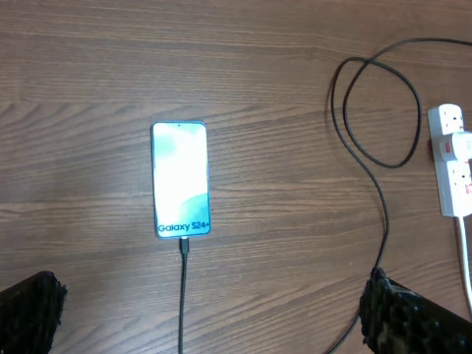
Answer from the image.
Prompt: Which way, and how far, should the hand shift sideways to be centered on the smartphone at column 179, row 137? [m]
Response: 0.051 m to the left

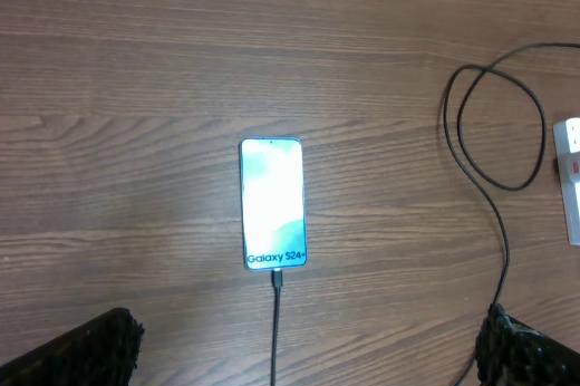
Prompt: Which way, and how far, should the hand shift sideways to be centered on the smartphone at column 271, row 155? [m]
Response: 0.051 m to the left

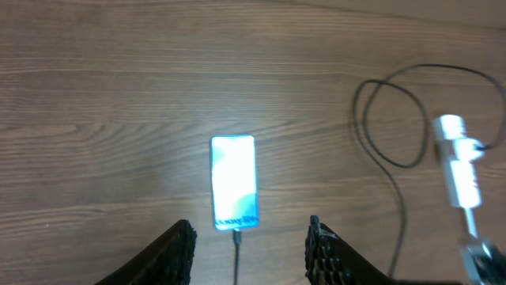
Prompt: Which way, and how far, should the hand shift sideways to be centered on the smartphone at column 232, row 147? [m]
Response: 0.036 m to the left

